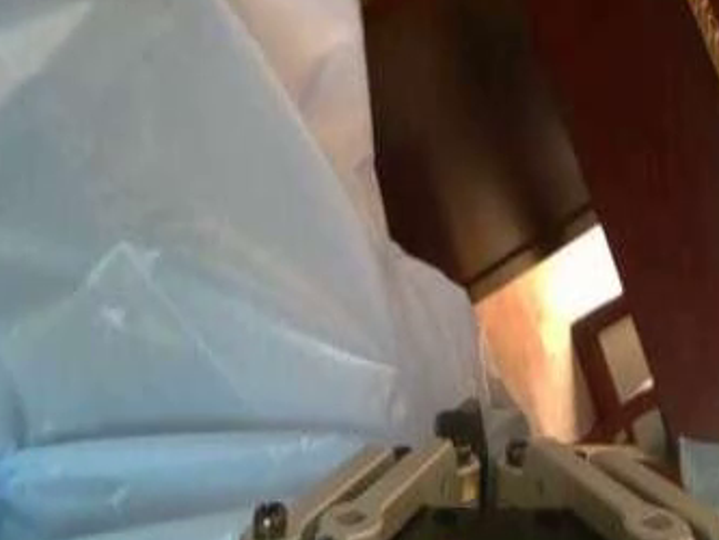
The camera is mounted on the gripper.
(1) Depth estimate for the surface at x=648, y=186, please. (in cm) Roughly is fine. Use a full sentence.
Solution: Relative to the camera, the surface at x=648, y=186 sits at a depth of 54 cm.
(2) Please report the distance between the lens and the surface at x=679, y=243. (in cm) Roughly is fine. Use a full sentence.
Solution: In this image, the depth of the surface at x=679, y=243 is roughly 52 cm.
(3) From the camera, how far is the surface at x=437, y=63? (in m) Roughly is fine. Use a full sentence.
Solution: The surface at x=437, y=63 sits 0.70 m from the camera.
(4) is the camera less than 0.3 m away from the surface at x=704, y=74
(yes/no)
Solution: no
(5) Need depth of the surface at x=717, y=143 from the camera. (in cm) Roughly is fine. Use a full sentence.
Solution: In this image, the depth of the surface at x=717, y=143 is roughly 51 cm.
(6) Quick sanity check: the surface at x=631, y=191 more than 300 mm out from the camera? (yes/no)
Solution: yes
